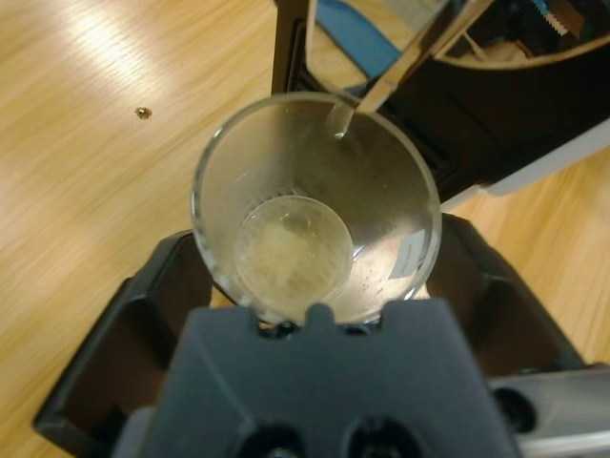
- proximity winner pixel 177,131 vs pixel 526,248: pixel 177,131
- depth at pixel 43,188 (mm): 162
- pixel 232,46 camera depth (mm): 214
